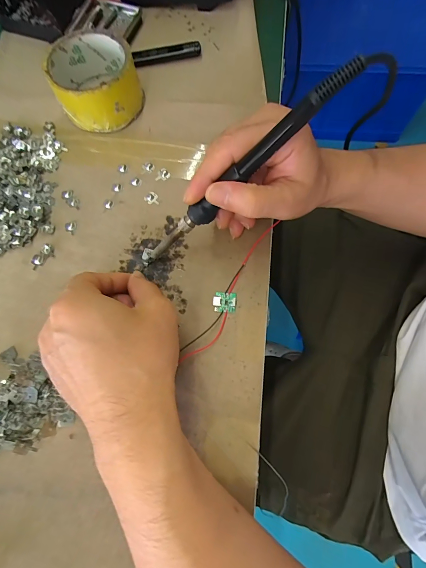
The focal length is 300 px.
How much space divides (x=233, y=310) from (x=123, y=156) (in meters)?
0.197

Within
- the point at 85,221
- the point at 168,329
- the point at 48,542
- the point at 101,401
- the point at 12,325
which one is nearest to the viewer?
the point at 101,401

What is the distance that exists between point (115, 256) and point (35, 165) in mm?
132

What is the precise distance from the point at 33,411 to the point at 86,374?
0.103 metres

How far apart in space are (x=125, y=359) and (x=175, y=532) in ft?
0.294

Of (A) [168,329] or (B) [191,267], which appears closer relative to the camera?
(A) [168,329]

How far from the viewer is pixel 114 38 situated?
0.976 feet

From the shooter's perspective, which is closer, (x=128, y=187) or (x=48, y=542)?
(x=48, y=542)

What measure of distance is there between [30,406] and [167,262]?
0.160 meters

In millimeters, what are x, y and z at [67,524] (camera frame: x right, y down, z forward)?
(-106, 176, 218)

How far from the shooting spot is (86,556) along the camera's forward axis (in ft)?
0.692

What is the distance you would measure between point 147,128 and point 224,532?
0.348m

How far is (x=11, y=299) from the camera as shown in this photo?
0.269 meters

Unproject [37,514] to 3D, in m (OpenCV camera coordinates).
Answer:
(-0.129, 0.169, 0.219)

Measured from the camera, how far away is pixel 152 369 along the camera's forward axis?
176 millimetres

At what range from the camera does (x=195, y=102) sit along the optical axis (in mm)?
327

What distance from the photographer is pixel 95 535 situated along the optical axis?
0.216 meters

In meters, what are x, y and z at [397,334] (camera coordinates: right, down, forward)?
(0.209, 0.057, 0.339)

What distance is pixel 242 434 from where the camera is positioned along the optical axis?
0.761 ft

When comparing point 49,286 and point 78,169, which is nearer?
point 49,286

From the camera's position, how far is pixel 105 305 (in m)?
0.183

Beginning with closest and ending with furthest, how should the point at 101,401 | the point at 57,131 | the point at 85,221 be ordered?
the point at 101,401 < the point at 85,221 < the point at 57,131

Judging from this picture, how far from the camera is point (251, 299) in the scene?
10.36 inches
